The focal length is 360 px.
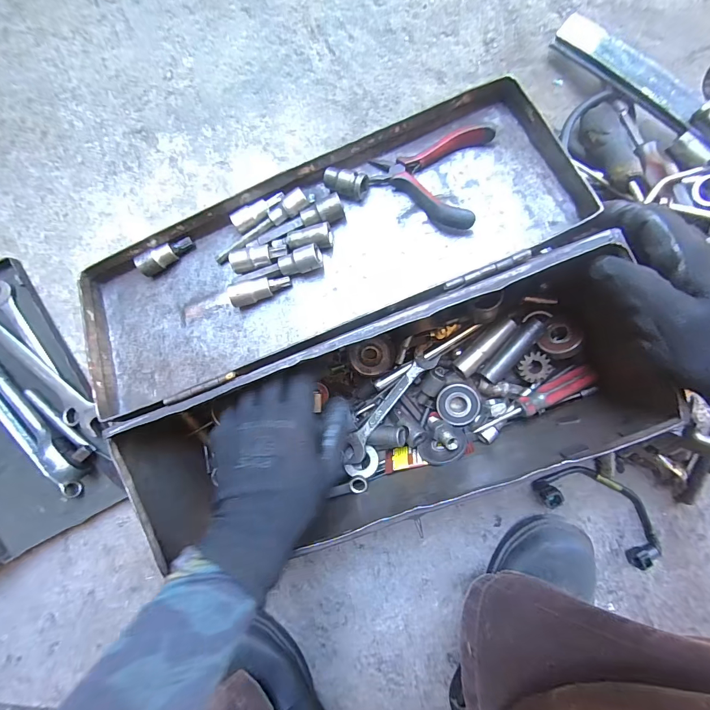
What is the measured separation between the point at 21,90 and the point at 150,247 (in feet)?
1.029

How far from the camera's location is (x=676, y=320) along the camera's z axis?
0.735 ft

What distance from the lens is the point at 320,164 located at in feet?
1.084

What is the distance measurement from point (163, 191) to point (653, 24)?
0.572 metres

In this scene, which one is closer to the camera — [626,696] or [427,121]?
[626,696]

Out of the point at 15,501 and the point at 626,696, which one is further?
the point at 15,501

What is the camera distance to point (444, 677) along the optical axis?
45.5 centimetres

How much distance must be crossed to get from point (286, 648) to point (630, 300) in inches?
20.70

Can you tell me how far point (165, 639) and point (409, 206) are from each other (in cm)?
35.8

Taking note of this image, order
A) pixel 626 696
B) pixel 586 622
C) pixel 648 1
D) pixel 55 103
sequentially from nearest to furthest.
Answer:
1. pixel 626 696
2. pixel 586 622
3. pixel 648 1
4. pixel 55 103

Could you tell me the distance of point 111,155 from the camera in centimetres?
43.6

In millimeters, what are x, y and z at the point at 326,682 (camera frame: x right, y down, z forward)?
(-37, 423, 466)

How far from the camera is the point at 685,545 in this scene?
1.391 ft

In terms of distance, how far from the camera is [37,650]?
1.642 feet

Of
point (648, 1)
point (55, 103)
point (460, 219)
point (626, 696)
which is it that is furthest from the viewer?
point (55, 103)

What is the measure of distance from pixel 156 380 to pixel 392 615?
40.1cm

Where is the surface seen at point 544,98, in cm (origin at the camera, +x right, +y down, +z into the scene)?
(20.9, -28.2, 39.7)

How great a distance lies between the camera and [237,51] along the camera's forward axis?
1.361 feet

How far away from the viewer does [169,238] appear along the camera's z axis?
350 mm

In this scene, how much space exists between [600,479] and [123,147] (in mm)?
690

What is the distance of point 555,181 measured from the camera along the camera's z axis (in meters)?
0.301

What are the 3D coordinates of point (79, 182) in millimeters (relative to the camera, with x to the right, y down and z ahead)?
(-338, -212, 443)

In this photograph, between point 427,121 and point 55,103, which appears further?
point 55,103
